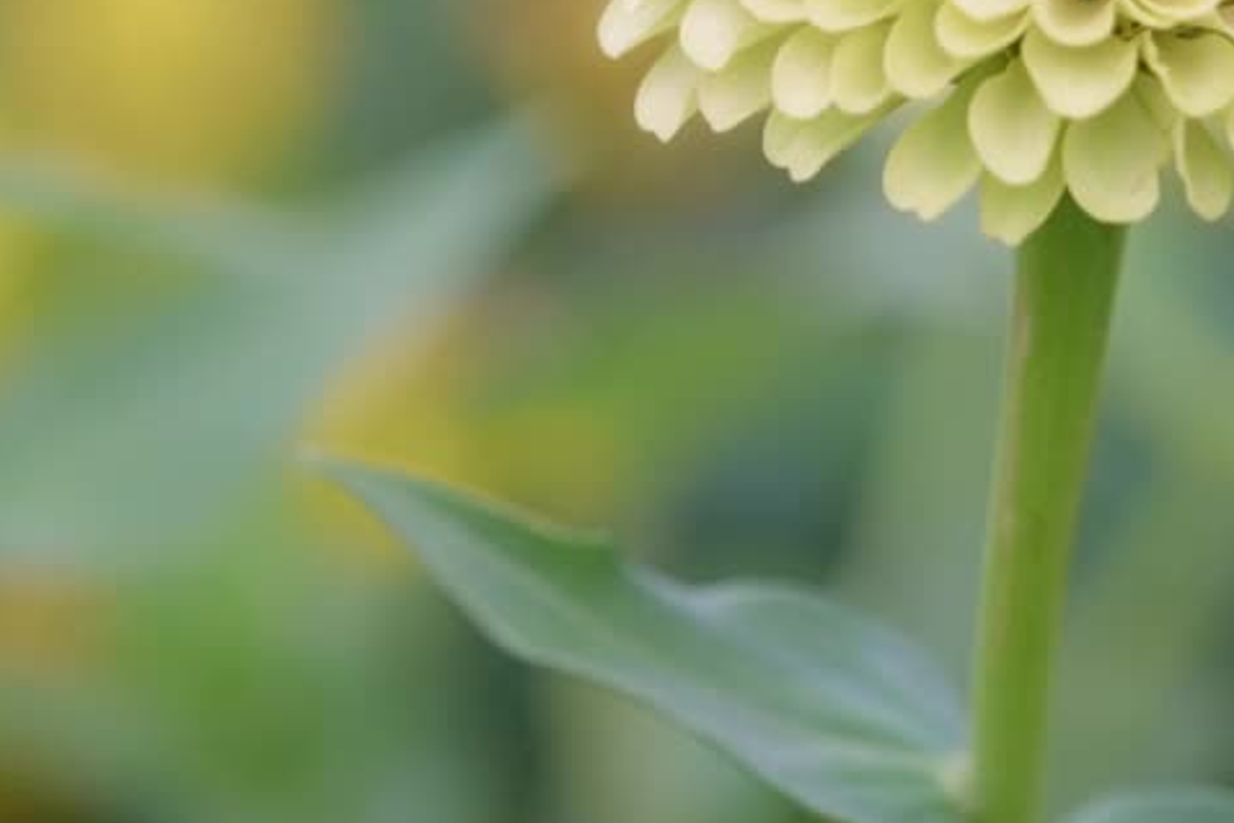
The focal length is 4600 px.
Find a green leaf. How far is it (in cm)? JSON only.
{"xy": [707, 656], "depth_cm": 32.6}
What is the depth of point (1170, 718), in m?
0.555
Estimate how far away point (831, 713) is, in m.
0.329
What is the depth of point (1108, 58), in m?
0.302
